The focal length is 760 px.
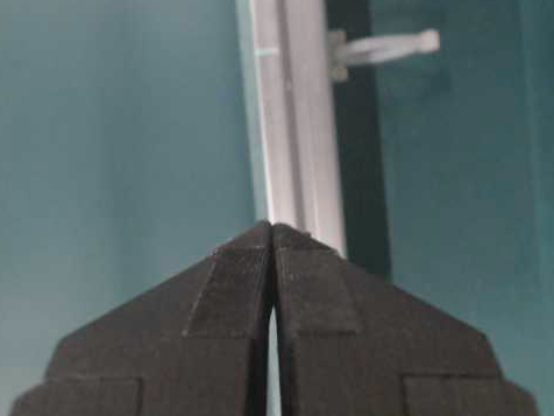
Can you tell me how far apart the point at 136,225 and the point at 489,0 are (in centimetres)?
19.1

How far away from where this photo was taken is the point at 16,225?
0.36m

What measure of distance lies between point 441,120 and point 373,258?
0.07 meters

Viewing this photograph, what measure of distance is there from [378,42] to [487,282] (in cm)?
11.8

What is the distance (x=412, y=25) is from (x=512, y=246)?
10.9 centimetres

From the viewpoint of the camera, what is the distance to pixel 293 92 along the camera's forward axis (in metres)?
0.30

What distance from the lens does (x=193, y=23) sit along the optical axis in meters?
0.35

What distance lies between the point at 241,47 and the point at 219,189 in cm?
6.6

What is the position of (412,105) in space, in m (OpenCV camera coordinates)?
(0.062, -0.047, 0.345)

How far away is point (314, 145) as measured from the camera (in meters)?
0.30

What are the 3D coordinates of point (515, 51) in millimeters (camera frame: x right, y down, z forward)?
(105, -69, 336)

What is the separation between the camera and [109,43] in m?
0.36

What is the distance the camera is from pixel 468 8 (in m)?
0.34

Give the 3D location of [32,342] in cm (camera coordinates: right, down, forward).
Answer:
(-11.7, 6.4, 36.0)

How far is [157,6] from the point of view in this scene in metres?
0.35

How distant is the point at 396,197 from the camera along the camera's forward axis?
0.35 m

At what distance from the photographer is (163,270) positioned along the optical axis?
0.36 meters

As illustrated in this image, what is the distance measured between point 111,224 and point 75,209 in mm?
19
